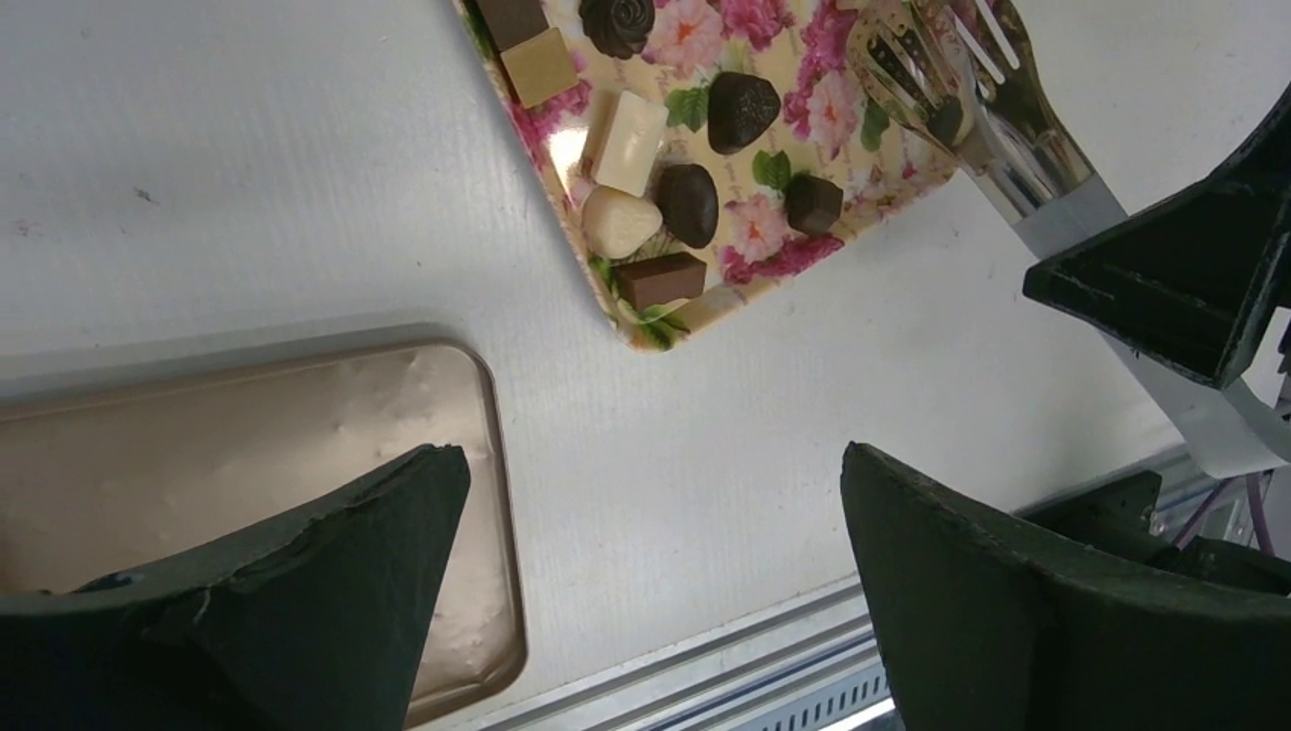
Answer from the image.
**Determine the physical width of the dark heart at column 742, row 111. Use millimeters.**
31 mm

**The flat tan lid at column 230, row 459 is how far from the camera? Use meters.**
0.250 m

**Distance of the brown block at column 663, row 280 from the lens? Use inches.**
11.1 in

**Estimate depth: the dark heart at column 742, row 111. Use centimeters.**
27.4 cm

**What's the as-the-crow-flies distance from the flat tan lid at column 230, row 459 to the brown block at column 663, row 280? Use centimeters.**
18.3 cm

